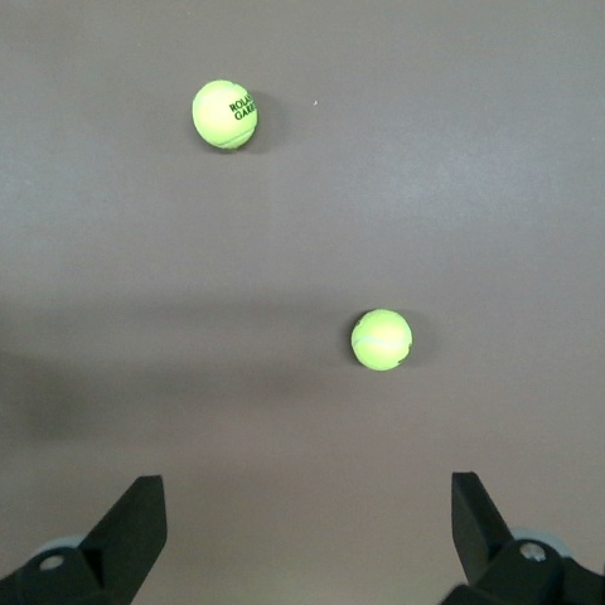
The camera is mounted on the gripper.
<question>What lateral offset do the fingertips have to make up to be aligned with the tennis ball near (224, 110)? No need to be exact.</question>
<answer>10 centimeters left.</answer>
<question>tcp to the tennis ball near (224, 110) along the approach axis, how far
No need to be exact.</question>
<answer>36 centimeters.</answer>
